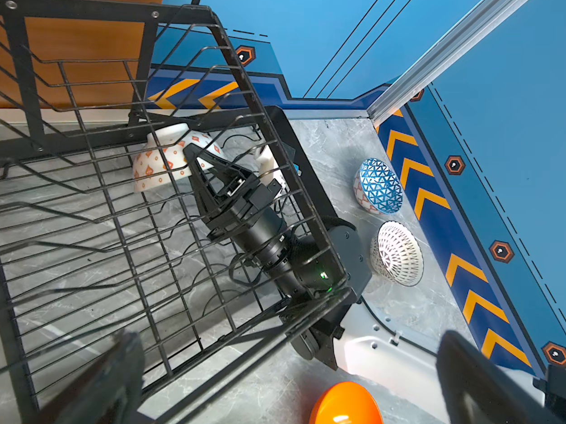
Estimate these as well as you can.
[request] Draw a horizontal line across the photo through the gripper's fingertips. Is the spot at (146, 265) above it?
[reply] yes
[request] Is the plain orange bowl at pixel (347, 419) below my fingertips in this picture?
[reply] yes
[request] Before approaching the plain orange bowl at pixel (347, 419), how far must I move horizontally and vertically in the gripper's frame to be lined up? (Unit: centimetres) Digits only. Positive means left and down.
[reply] [-7.7, 37.4]
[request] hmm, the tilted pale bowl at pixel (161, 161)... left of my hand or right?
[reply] left
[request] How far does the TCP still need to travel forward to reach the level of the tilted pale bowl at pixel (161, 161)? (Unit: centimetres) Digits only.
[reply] 26.3
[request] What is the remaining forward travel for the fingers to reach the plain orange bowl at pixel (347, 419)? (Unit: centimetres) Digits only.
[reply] 16.8
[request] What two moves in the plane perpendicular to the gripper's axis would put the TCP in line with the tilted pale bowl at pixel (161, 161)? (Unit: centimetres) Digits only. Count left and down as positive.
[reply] [14.9, 5.6]
